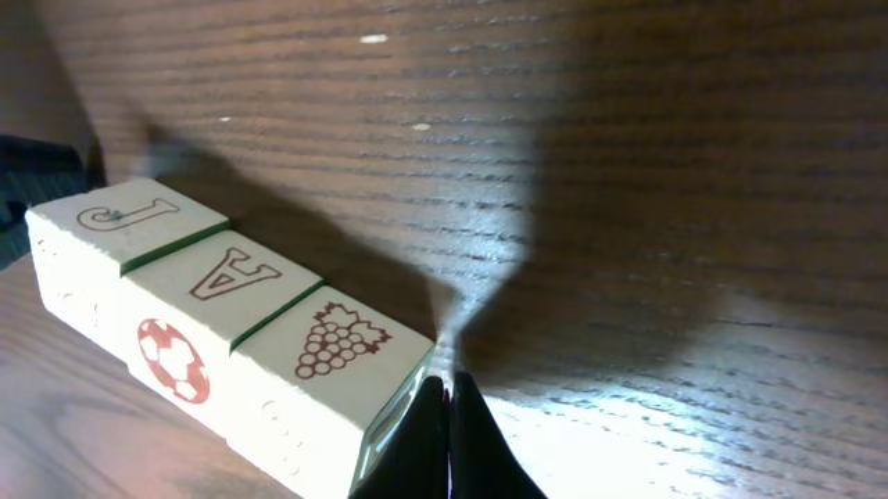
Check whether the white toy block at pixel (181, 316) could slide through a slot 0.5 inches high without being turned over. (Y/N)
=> N
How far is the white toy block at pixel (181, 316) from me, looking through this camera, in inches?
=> 3.5 inches
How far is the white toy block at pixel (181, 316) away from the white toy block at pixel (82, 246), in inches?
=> 1.2 inches
